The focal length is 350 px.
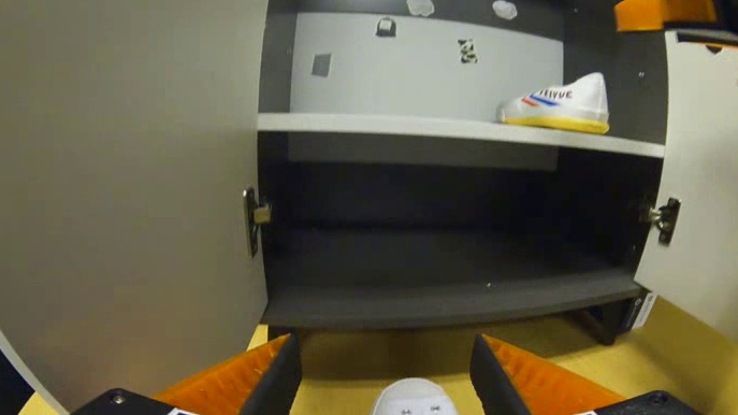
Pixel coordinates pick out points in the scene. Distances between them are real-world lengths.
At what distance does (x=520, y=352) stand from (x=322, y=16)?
1.801 feet

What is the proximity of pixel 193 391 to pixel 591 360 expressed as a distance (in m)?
0.467

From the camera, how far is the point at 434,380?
0.346m

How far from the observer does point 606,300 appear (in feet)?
1.015

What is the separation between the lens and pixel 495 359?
0.120 m

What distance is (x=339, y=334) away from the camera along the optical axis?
430 millimetres

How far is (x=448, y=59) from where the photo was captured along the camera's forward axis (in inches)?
19.51

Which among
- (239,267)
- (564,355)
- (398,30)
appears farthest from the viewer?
(398,30)

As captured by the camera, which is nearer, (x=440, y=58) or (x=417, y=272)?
(x=417, y=272)

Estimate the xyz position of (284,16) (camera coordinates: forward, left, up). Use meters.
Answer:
(0.384, 0.118, 0.287)

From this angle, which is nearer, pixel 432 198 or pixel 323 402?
pixel 323 402

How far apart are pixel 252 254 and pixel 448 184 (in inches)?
14.18

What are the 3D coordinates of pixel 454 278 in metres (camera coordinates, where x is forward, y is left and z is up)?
(0.371, -0.096, -0.092)

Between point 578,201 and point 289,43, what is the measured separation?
0.531 meters

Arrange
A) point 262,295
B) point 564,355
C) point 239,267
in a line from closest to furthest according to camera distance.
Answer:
point 239,267 < point 262,295 < point 564,355

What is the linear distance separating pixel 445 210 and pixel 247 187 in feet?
1.216

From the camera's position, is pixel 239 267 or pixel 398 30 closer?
pixel 239 267

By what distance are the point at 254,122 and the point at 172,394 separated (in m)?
0.223

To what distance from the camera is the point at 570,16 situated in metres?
0.440

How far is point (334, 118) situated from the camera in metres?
0.261

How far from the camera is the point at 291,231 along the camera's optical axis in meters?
0.516

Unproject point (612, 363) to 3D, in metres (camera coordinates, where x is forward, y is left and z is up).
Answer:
(0.331, -0.324, -0.247)

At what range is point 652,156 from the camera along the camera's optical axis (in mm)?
307
